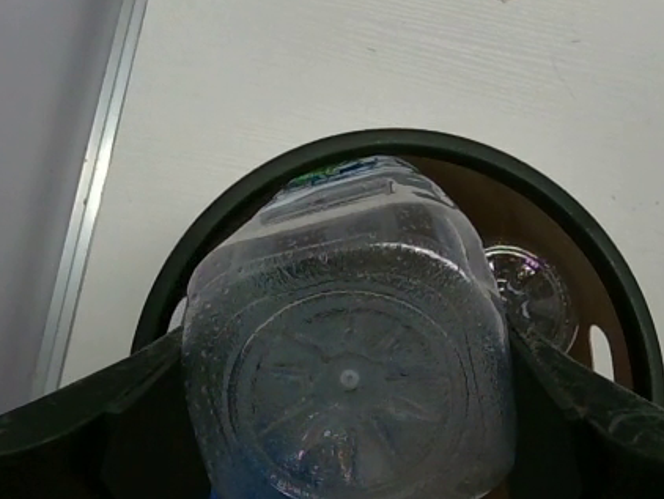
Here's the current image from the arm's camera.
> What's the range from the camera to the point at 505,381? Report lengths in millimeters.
Approx. 119 mm.
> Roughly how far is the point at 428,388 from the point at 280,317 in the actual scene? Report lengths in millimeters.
Approx. 32 mm.
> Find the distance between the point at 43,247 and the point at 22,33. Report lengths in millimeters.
Approx. 153 mm.
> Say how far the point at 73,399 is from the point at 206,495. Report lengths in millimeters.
Approx. 46 mm.
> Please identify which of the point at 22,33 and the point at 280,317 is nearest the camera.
The point at 280,317.
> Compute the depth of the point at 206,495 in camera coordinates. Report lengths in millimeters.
Approx. 128 mm.
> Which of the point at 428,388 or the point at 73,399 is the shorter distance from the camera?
The point at 73,399.
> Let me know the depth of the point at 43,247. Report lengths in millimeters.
Approx. 470 mm.
